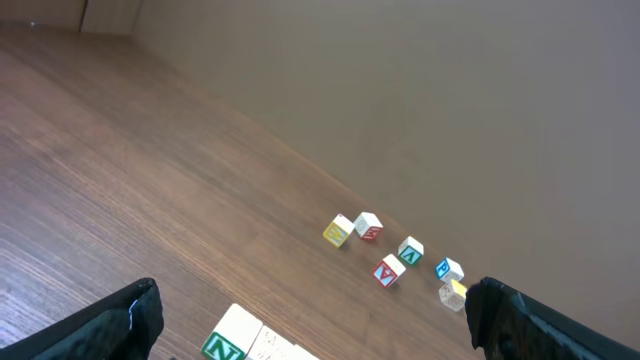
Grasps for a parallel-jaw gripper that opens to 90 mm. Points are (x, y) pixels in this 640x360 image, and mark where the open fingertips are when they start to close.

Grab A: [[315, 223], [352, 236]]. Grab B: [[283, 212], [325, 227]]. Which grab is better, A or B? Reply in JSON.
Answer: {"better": "A", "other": "finger_hits_object"}

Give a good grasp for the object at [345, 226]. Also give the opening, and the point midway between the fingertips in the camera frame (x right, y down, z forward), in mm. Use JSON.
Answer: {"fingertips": [[322, 222], [350, 245]], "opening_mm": 51, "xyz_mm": [22, 76, 464]}

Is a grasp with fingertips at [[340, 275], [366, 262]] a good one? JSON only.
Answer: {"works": false, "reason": "misses"}

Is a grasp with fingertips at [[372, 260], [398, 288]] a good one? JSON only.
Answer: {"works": true}

